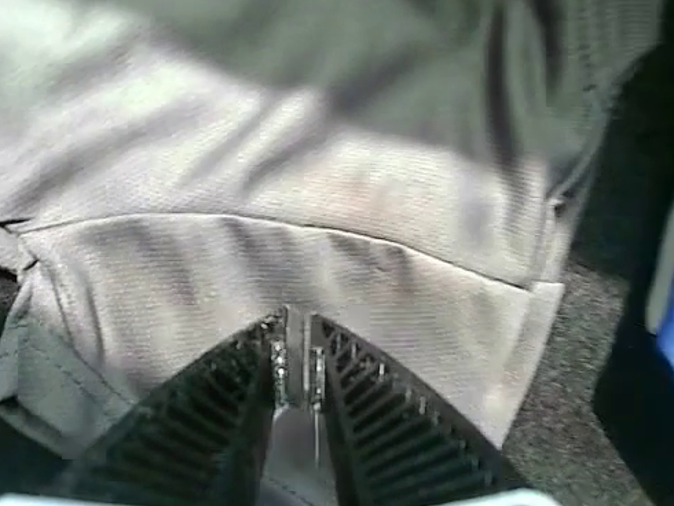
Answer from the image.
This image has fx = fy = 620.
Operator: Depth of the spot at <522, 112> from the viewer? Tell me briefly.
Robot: The distance from the camera to the spot at <522, 112> is 18.7 centimetres.
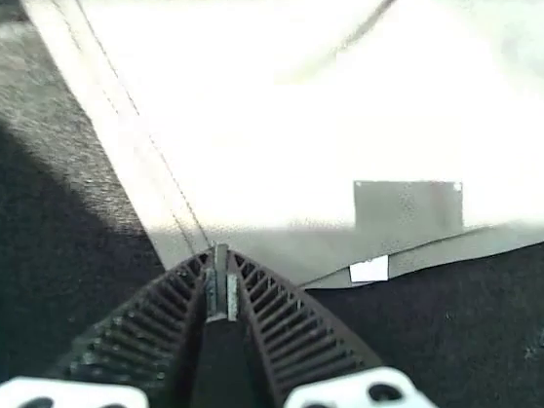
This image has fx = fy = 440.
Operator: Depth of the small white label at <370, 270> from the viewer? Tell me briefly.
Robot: The distance from the camera to the small white label at <370, 270> is 16.5 centimetres.
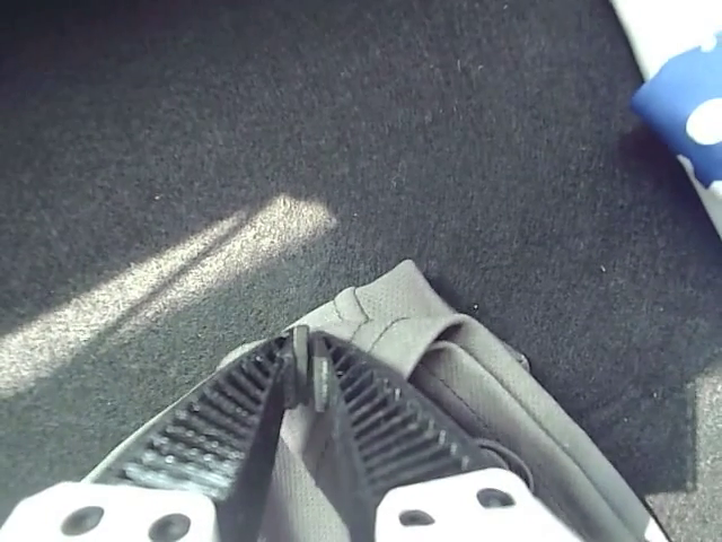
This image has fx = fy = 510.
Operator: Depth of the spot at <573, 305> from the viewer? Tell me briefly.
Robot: The distance from the camera to the spot at <573, 305> is 15.1 centimetres.
